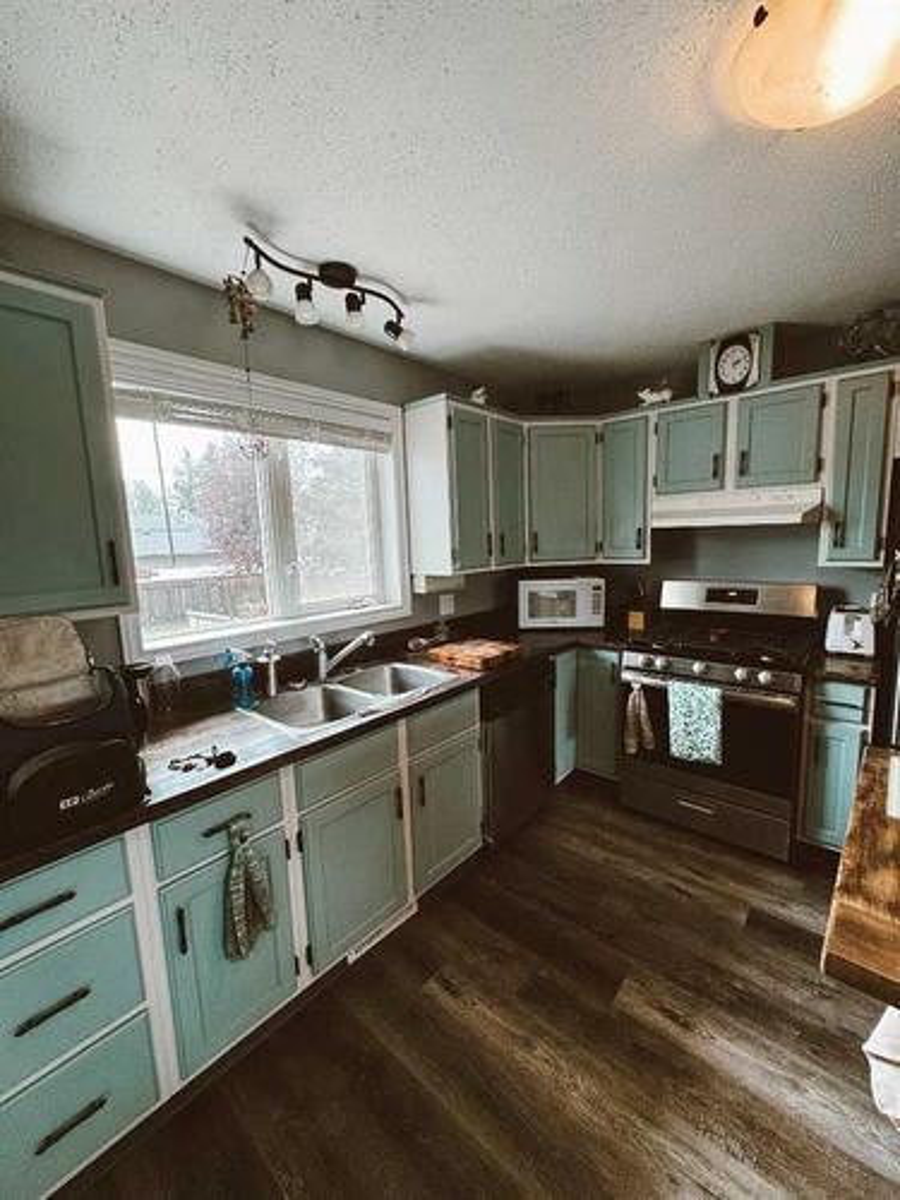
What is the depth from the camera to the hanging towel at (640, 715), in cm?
262.3
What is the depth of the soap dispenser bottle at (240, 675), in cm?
195.2
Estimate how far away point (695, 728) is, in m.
2.428
